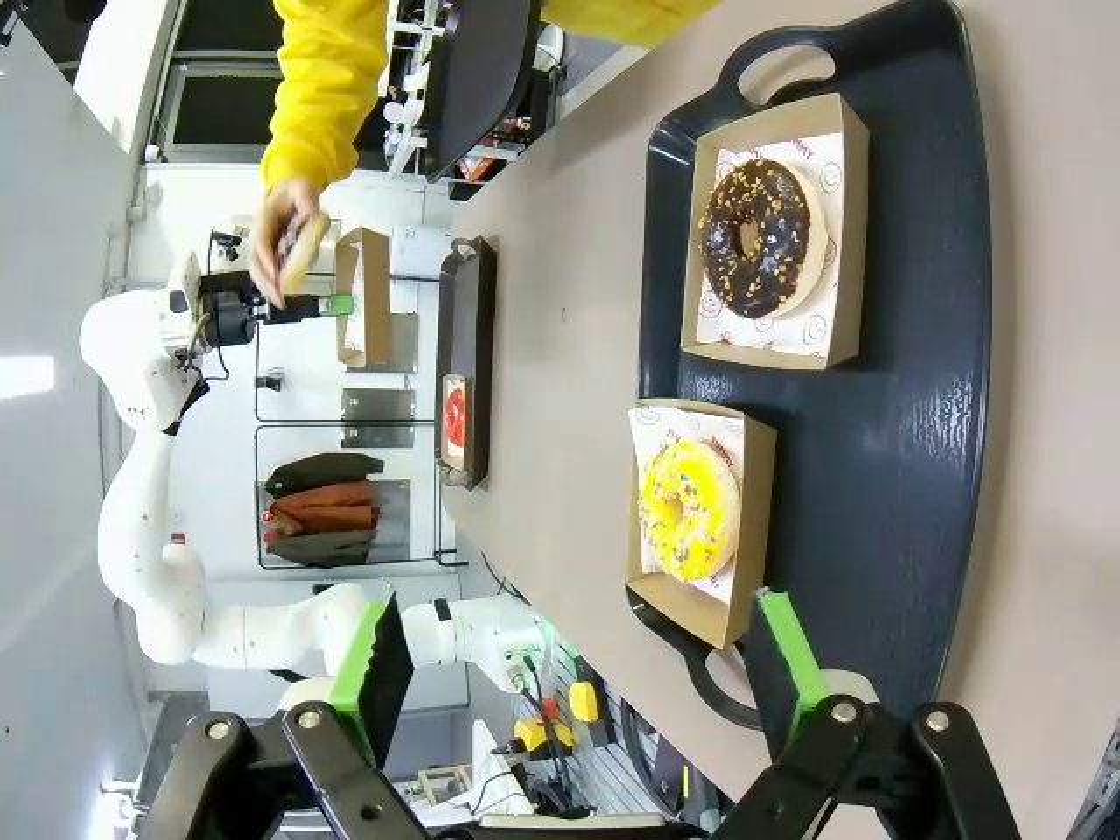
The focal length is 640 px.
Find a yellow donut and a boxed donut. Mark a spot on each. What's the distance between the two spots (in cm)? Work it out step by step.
Yellow donut: pixel (690, 489), depth: about 39.9 cm
Boxed donut: pixel (779, 175), depth: about 31.6 cm
Gap in the image plane: about 18.1 cm
Depth gap = 39.9 - 31.6 = 8.3 cm
Distance = sqrt(gap in the image plane^2 + depth gap^2) = sqrt(18.1^2 + 8.3^2) = 19.9 cm
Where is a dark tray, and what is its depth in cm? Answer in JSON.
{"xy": [881, 433], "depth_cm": 29.7}
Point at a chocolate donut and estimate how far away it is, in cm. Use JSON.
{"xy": [763, 275], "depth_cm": 33.5}
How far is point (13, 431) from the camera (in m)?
2.131
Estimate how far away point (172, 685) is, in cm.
384.3
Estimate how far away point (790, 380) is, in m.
0.361
